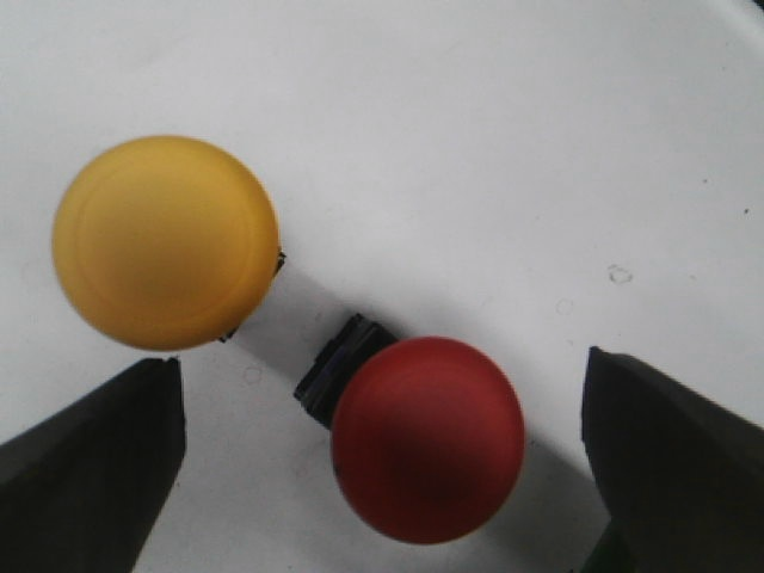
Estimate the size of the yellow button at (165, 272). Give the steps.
Physical size ≈ 3.8 cm
Edge pixels: (165, 136), (165, 349)
Apparent size = 349 - 136 = 213 px
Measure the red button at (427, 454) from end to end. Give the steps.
Physical size ≈ 3.8 cm
Edge pixels: (427, 338), (427, 542)
Apparent size = 542 - 338 = 204 px
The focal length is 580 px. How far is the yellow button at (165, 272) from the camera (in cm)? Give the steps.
Distance from the camera = focal length · physical size / apparent size = 580 · 3.8 / 213 = 10.3 cm
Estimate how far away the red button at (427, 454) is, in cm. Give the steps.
Distance from the camera = focal length · physical size / apparent size = 580 · 3.8 / 204 = 10.8 cm
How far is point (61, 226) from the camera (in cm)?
10.3
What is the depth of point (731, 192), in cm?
21.8
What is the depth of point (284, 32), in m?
0.188
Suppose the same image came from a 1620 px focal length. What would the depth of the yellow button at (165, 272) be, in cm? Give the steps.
Distance from the camera = focal length · physical size / apparent size = 1620 · 3.8 / 213 = 28.9 cm
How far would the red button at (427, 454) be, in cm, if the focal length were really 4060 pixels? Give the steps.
Distance from the camera = focal length · physical size / apparent size = 4060 · 3.8 / 204 = 75.6 cm
